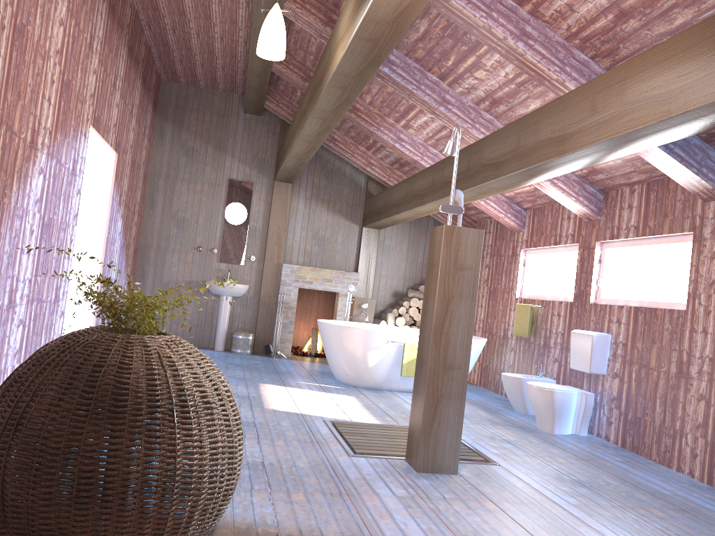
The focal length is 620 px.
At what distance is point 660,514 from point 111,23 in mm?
5559

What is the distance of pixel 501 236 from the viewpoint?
26.0ft

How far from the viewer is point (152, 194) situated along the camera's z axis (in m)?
8.58

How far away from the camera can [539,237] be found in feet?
22.7

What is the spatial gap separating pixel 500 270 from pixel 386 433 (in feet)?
12.6

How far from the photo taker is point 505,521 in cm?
298

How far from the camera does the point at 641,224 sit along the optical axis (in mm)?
5192

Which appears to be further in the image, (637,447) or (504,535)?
(637,447)

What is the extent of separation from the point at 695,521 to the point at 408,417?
2432 mm

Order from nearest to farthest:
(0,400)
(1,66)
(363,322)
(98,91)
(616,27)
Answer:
(0,400) < (1,66) < (616,27) < (98,91) < (363,322)

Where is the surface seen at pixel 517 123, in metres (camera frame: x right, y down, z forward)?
(1.14, -1.04, 4.44)

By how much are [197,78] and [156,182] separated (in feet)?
5.03

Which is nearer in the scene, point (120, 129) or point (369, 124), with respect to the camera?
point (120, 129)

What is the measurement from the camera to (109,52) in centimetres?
551

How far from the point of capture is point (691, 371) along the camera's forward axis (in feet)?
14.5

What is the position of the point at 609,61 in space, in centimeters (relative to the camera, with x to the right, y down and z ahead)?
(163, -134, 401)

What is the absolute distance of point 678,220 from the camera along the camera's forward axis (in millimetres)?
4758

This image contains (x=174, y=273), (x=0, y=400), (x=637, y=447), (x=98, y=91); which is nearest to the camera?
(x=0, y=400)

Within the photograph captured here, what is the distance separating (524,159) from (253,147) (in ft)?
17.7

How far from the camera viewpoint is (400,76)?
542 cm

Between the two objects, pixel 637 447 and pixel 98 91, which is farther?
pixel 98 91

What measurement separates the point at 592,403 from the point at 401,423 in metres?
1.72

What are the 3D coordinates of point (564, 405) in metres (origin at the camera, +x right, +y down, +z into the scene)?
(1.77, 1.18, 5.30)
